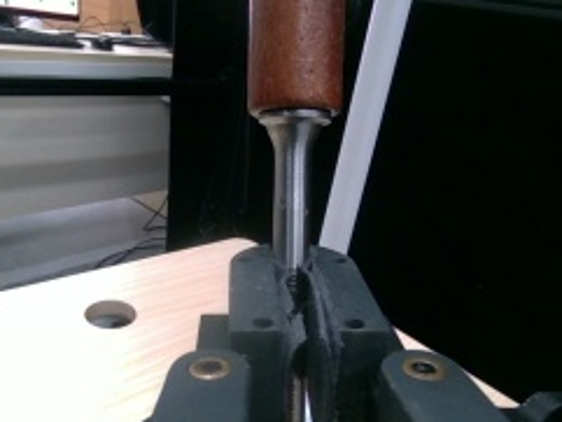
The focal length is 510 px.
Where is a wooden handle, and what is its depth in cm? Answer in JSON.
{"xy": [297, 3], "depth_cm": 10.0}
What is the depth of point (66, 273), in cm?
177.7
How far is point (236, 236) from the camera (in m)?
1.602
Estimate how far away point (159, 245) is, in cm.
209.2
